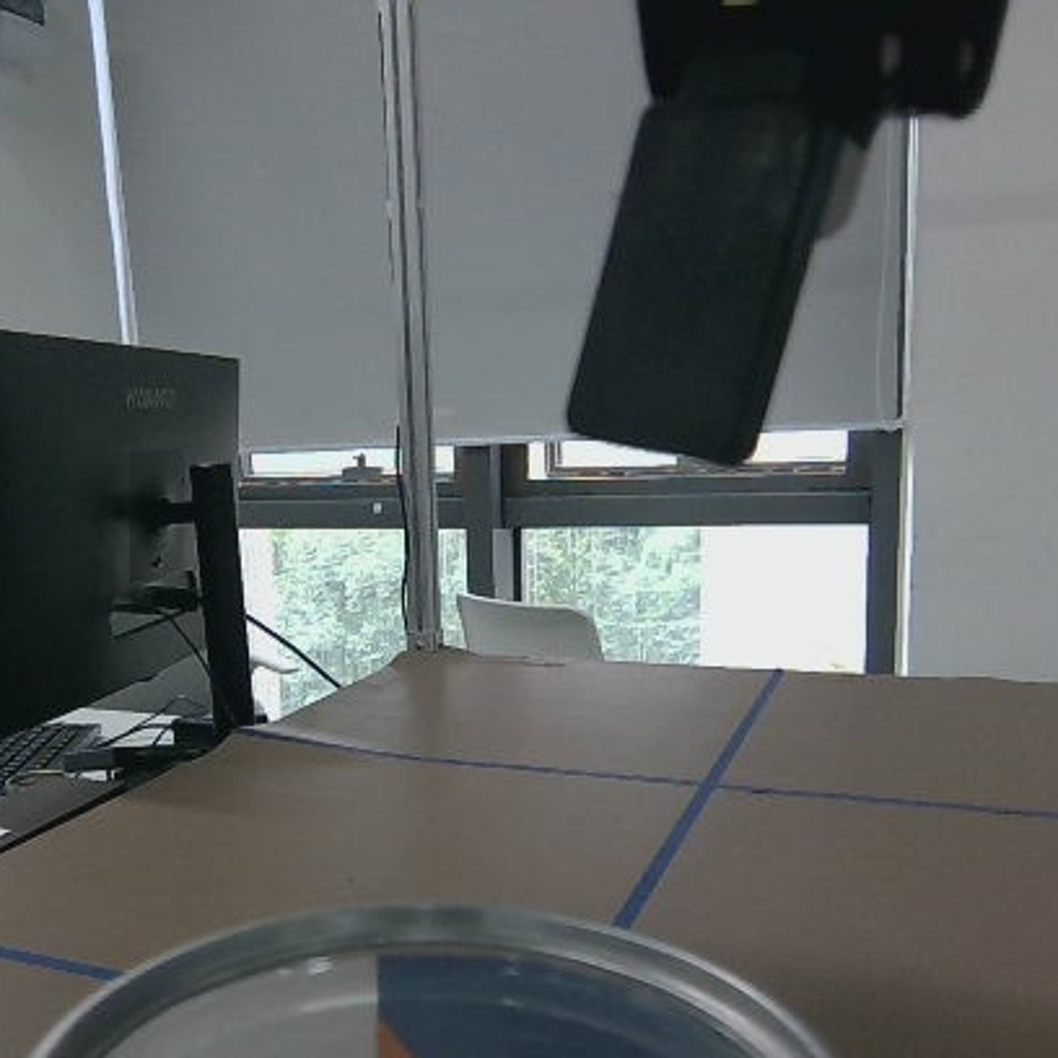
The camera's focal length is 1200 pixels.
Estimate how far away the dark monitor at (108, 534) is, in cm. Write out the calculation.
Real span ≈ 30.9 cm
Endpoints: (102, 344), (113, 691)
Span in pixels = √((113 - 102)² + (691 - 344)²) = 347 px
Distance from the camera = focal length · real span / span in pixels = 1200 · 30.9 / 347 = 106.9 cm
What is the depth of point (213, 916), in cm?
66.9
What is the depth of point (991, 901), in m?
0.647
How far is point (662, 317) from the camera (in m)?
0.123
